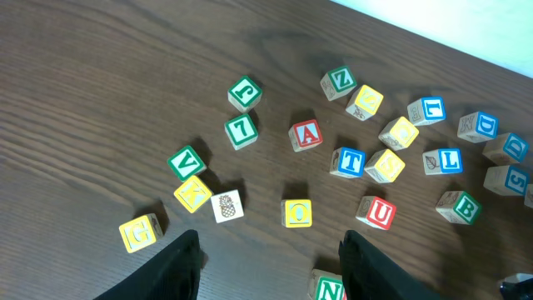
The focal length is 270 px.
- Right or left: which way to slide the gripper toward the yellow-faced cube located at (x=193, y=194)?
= left
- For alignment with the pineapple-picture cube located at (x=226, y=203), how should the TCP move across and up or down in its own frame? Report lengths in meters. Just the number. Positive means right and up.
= -0.045, -0.109
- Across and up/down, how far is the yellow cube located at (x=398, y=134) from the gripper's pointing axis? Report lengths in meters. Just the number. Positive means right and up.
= 0.161, -0.057
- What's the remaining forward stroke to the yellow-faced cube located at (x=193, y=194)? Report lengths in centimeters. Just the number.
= 17.0
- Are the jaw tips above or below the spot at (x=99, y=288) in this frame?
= above
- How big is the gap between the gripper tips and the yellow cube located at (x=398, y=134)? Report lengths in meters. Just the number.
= 0.292
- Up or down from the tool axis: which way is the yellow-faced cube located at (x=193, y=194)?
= down
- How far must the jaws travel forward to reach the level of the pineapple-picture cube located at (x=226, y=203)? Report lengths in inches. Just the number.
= 6.6
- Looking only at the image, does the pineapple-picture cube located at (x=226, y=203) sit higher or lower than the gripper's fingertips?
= higher
